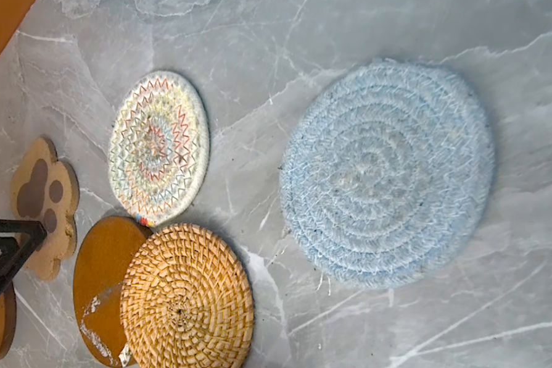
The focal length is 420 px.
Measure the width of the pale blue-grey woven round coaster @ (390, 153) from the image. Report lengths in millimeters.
105 mm
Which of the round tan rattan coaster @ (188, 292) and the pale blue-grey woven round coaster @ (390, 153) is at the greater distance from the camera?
the round tan rattan coaster
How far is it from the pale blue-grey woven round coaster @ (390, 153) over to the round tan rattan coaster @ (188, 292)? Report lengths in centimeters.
14.9 cm
